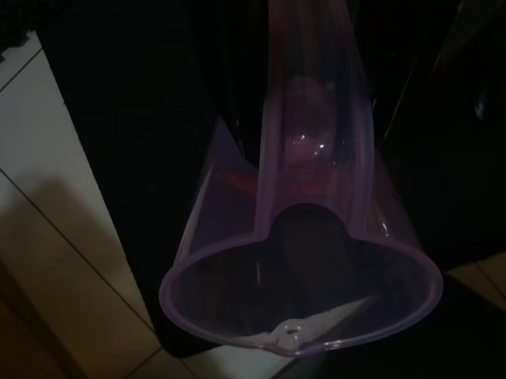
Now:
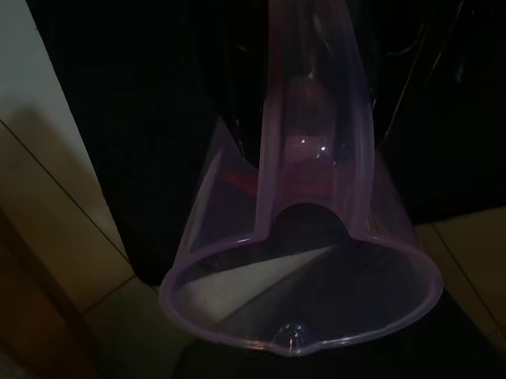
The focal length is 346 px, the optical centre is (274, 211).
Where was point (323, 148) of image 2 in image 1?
moved
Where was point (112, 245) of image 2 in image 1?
[136, 315]
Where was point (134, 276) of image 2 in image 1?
[160, 348]
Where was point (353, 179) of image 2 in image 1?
on the gripper
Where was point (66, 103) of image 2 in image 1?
[89, 171]
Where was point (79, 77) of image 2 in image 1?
[103, 144]
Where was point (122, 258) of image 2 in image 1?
[147, 328]
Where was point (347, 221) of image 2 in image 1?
on the gripper
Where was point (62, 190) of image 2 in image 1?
[84, 259]
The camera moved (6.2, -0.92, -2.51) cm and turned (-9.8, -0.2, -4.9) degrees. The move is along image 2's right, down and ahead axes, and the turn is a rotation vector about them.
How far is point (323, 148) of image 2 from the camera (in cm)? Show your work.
Match in image 1: it moved, so can't triangulate
Depth ≈ 9.6 cm
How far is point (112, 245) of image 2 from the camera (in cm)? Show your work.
Match in image 1: (136, 315)
Lens distortion: small
With the camera's turn undone = (136, 315) rotated by (9.8, 0.2, 4.9) degrees = (136, 241)
Disparity in x = 136 − 112 = 24 px
Pixels from centre = 136 − 274 = -138 px
Depth = (focal length × move right − pixels from centre × move ahead) ÷ disparity = (346 × 6.2 − (-138) × (-2.51)) ÷ 24 = (2145.2 − 346.38) ÷ 24 = 1798.82 ÷ 24 = 75.0 cm
